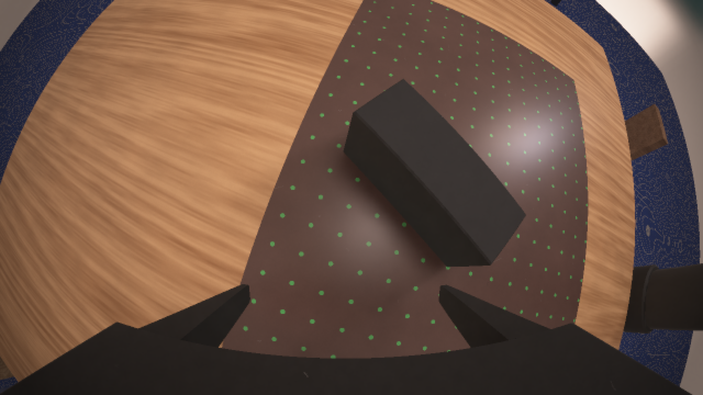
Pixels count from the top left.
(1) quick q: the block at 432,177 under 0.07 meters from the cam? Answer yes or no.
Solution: No.
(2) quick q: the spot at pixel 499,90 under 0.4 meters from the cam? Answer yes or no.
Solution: Yes.
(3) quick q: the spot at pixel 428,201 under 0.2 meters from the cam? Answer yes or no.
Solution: Yes.
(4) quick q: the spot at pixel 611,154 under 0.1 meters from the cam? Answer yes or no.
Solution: No.
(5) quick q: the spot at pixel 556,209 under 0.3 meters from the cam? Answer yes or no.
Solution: Yes.
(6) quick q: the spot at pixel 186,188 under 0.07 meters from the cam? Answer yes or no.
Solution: No.
